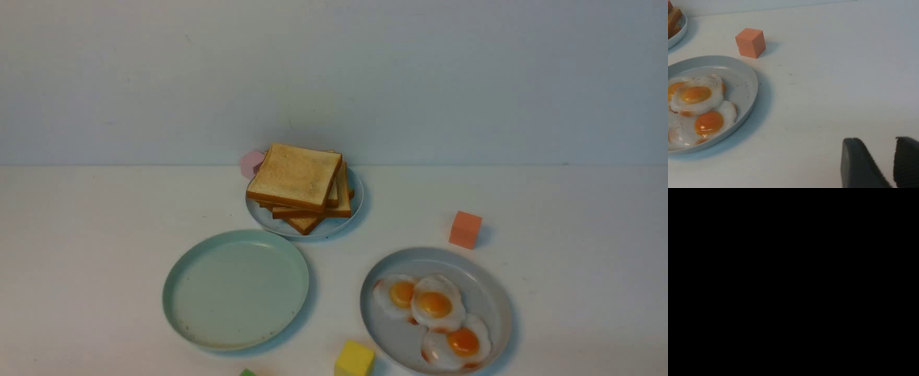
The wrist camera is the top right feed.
**Camera-wise, the spot at pixel x=786, y=54 or the eggs @ x=697, y=96, which is closer? Tell me briefly.**
The eggs @ x=697, y=96, it seems.

**Please report the distance between the lens and the orange cube @ x=750, y=42. Tell me briefly.**
That's 391 mm.

**Give me the range from the camera to the spot at pixel x=888, y=111. Tell me briefly.**
304 mm or so.

**What's the z-distance of the spot at pixel x=691, y=132 from the camera? Tell me briefly.**
Depth: 294 mm.

